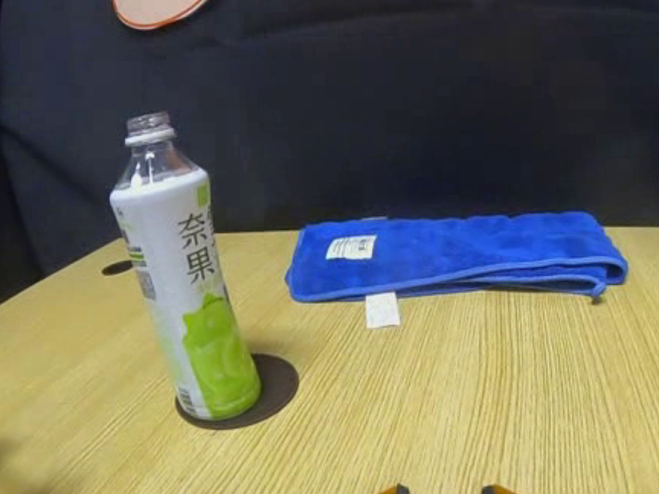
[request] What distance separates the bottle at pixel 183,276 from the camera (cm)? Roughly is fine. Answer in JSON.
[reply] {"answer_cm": 28}
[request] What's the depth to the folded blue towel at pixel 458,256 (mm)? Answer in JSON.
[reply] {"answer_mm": 490}
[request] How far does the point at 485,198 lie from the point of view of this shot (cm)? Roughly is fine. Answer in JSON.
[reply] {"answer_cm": 61}
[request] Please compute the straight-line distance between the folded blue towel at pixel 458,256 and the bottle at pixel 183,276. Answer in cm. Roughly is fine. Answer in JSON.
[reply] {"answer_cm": 30}
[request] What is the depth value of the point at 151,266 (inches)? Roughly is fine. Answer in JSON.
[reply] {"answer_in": 11}
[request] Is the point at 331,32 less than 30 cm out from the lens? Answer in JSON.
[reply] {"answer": false}
